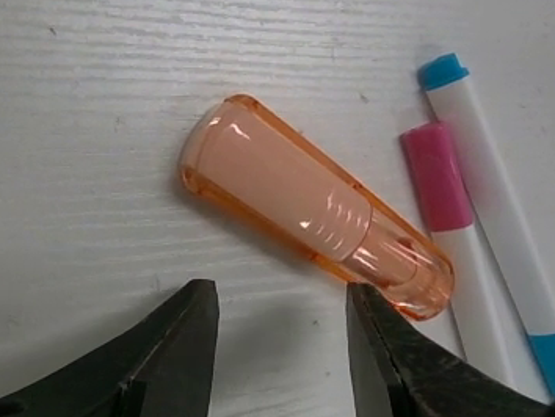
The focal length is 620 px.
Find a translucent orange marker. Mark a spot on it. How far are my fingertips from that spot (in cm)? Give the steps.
Where the fingertips would meet: pixel (279, 293), depth ≈ 14.9 cm
Translucent orange marker: pixel (245, 162), depth ≈ 14.8 cm
Ahead = object depth - fingertip depth = 14.8 - 14.9 = -0.1 cm
Right of the fingertips ≈ -0.8 cm
Down from the fingertips ≈ -3.2 cm
Distance = √(ahead² + right² + down²) = √((-0.1)² + (-0.8)² + (-3.2)²) = 3.3 cm
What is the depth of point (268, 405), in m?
0.167
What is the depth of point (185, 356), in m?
0.111
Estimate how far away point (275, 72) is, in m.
0.162
